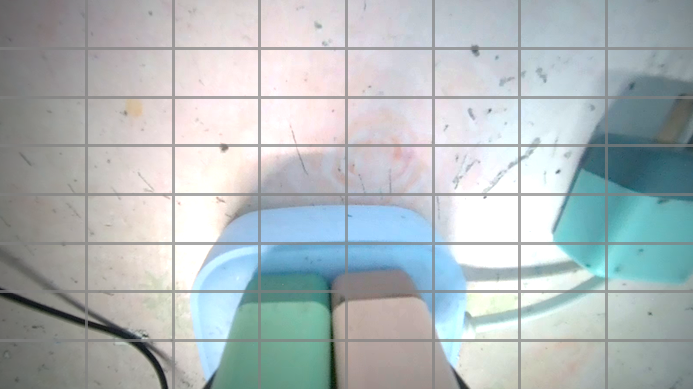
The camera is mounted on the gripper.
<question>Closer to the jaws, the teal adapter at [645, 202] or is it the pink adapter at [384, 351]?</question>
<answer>the pink adapter</answer>
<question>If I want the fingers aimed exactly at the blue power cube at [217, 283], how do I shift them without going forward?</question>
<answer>left: 3.6 cm, up: 2.2 cm</answer>
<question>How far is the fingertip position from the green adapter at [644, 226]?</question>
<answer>around 11.3 cm</answer>
